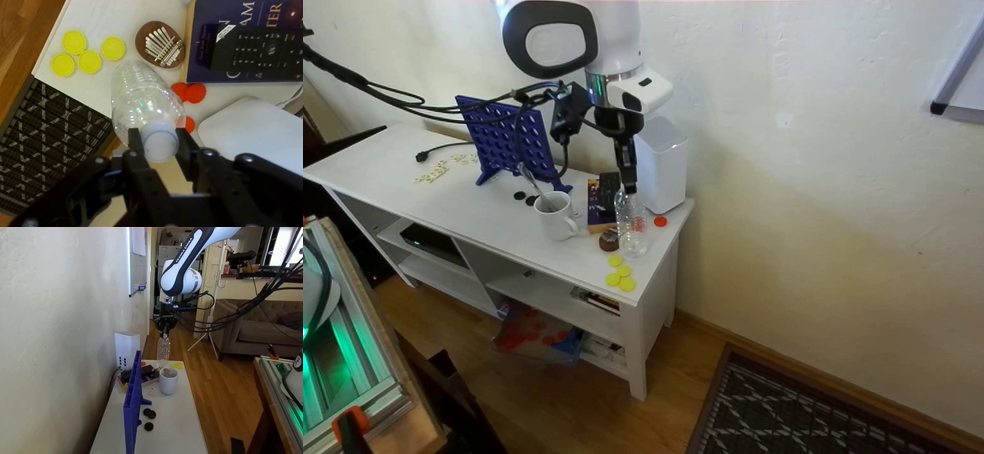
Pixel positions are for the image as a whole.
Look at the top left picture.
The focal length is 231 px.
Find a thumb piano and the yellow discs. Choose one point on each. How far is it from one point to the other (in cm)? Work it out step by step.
Thumb piano: pixel (160, 44), depth ≈ 29.9 cm
Yellow discs: pixel (89, 61), depth ≈ 31.9 cm
Difference across the image ≈ 9.6 cm
Depth difference = 31.9 - 29.9 = 2.0 cm
Straight-line distance = √(difference across the image² + depth difference²) = √(9.6² + 2.0²) = 9.8 cm
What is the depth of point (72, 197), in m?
0.093
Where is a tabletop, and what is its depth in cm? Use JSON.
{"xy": [90, 89], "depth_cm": 33.8}
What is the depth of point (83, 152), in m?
1.176
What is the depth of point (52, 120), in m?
1.091
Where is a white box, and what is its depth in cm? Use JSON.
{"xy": [257, 132], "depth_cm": 27.6}
